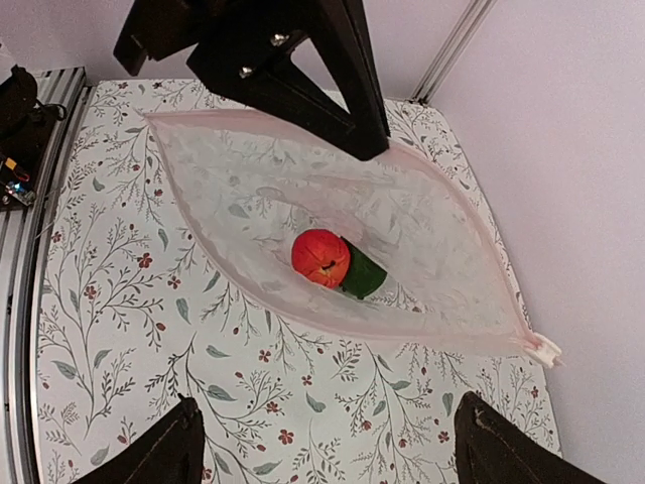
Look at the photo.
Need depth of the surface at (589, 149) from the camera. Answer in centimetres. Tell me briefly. Looks like 39.3 centimetres.
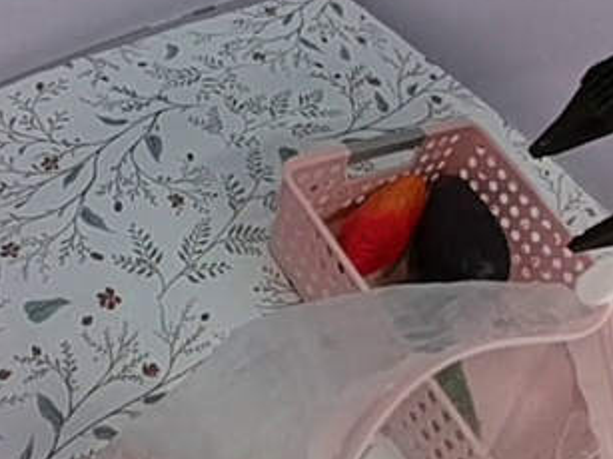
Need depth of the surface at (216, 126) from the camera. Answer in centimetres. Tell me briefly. Looks like 60.0 centimetres.
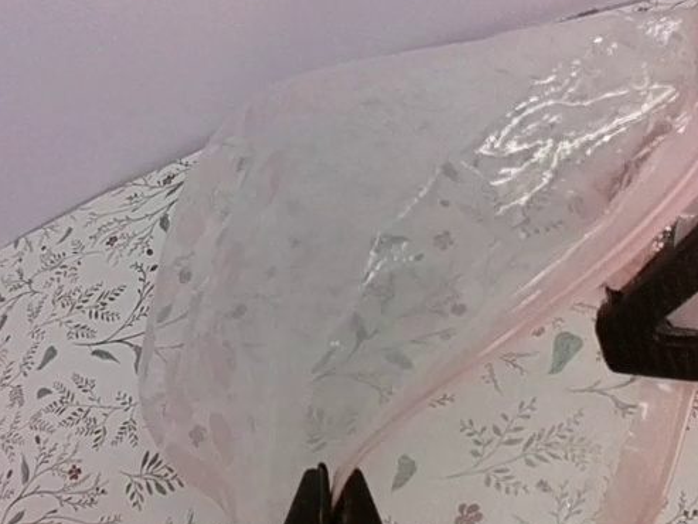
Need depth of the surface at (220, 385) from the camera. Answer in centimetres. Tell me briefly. Looks like 34.3 centimetres.
